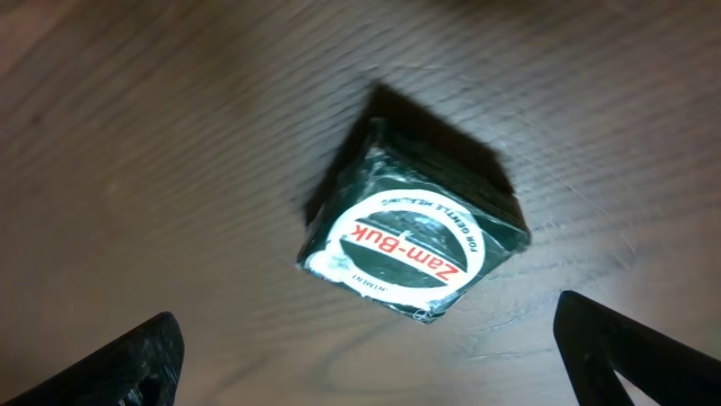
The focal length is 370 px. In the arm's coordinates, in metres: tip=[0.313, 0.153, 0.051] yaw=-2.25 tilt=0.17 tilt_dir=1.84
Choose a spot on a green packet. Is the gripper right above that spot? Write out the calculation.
Green packet: pixel (417, 227)
Going straight down, the gripper lands at: (369, 241)
Gap right in the image ≈ 0.016 m
Gap up in the image ≈ 0.008 m
Image right, in the arm's axes = (cos(yaw), sin(yaw)) = (cos(-2.25), sin(-2.25)) = (-0.628, -0.778)
Image up, in the arm's axes = (-sin(yaw), cos(yaw)) = (0.778, -0.628)
Move = gap right · image right + gap up · image up = 0.016 · (-0.628, -0.778) + 0.008 · (0.778, -0.628) = (-0.004, -0.017) m
Goal = tip + move = (0.313, 0.153) + (-0.004, -0.017) = (0.309, 0.136) m
Distance to move = √((-0.004)² + (-0.017)²) = 0.017 m
Lined up (within 0.02 m)? 0.017 < 0.02, so yes
